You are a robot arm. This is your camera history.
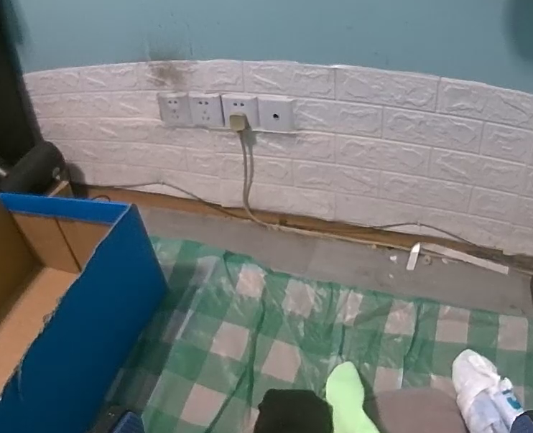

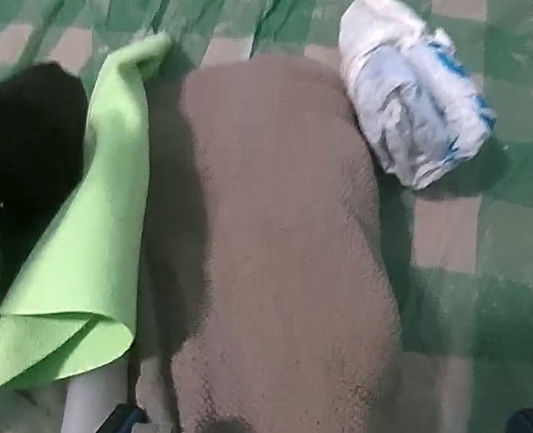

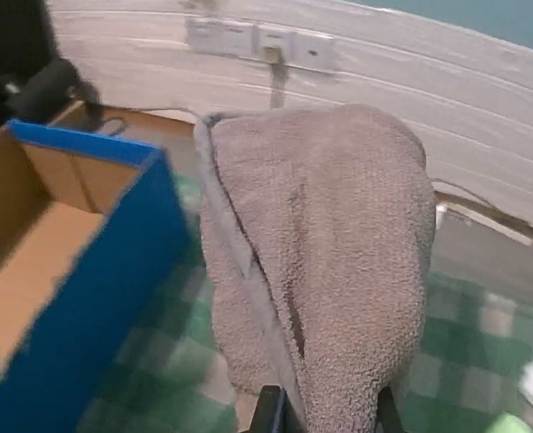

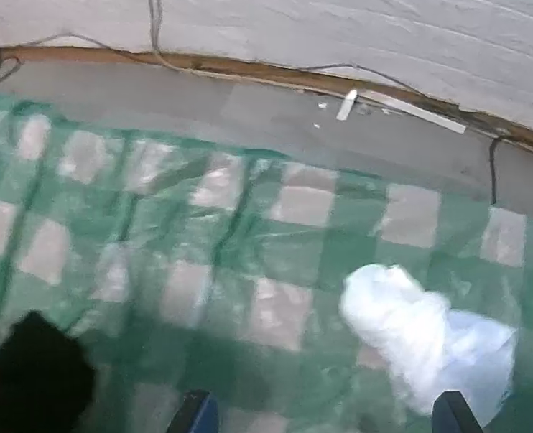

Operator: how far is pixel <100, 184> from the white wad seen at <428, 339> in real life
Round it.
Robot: 21 centimeters
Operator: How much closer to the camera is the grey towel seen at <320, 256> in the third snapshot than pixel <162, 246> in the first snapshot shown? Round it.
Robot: 37 centimeters
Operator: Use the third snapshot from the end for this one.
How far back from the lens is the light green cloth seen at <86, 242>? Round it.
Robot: 10 centimeters
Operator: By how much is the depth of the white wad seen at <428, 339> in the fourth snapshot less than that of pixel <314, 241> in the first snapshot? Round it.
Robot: 87 centimeters
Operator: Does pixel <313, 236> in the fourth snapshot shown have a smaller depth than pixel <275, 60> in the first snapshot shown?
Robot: yes
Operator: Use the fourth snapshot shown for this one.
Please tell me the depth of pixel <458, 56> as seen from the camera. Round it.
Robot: 68 centimeters
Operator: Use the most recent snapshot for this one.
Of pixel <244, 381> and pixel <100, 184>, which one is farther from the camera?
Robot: pixel <100, 184>
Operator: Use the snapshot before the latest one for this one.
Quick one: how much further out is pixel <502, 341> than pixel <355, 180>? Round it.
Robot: 18 centimeters
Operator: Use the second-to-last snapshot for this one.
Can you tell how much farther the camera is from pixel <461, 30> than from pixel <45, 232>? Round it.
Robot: 22 centimeters
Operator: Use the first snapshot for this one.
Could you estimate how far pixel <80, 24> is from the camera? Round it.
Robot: 96 centimeters
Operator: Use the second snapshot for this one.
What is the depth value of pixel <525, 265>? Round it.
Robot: 16 centimeters
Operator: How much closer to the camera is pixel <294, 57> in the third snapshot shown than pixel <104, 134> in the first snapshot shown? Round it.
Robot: 29 centimeters
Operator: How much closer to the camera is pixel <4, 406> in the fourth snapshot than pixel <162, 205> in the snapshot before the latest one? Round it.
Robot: 20 centimeters
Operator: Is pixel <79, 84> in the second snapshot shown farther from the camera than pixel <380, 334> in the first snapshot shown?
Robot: no
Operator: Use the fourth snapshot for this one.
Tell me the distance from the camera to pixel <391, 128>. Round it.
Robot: 78 centimeters
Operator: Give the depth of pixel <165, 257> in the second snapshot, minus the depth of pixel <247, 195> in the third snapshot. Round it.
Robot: -3 centimeters
